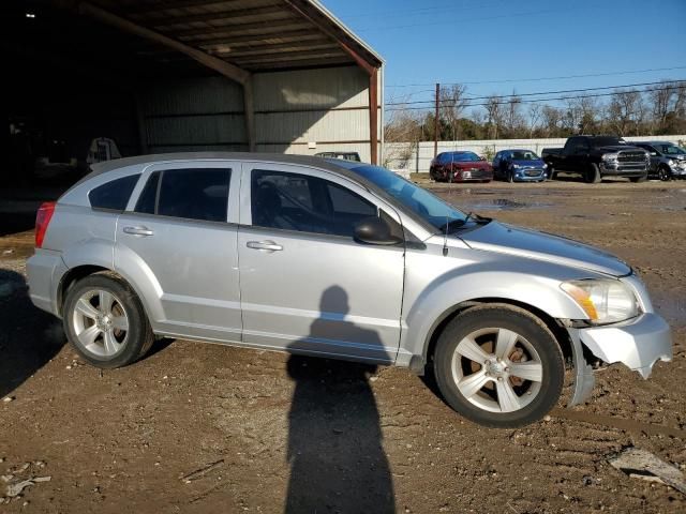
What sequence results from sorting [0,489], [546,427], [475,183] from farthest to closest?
[475,183] → [546,427] → [0,489]

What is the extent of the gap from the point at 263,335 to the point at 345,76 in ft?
60.4

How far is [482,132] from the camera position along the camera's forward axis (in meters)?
57.7

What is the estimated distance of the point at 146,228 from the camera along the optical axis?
371cm

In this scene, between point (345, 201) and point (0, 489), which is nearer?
point (0, 489)

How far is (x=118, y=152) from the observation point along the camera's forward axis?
24.6 metres

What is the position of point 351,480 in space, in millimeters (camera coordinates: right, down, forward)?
(44, 1216, 2650)

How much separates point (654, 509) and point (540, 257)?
1.45 m

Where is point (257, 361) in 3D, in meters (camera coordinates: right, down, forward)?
(-0.72, 0.88, 4.12)

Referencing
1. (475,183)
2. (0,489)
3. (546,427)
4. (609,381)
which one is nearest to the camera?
(0,489)

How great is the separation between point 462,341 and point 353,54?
1585 centimetres

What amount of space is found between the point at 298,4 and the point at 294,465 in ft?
44.3

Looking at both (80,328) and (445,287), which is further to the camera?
(80,328)

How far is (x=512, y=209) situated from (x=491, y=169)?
40.8 ft

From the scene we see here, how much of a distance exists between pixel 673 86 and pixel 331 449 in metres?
59.5

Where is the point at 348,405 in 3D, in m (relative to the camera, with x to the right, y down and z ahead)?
(0.04, 1.04, 3.41)

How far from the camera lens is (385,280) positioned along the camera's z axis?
3.19 metres

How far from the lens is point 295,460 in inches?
111

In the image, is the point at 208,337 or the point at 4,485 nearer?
the point at 4,485

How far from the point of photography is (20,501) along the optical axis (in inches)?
97.8

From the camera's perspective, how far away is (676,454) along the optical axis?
9.25ft

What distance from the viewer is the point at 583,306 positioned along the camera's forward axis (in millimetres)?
2898

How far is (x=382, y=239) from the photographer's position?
3.13 m
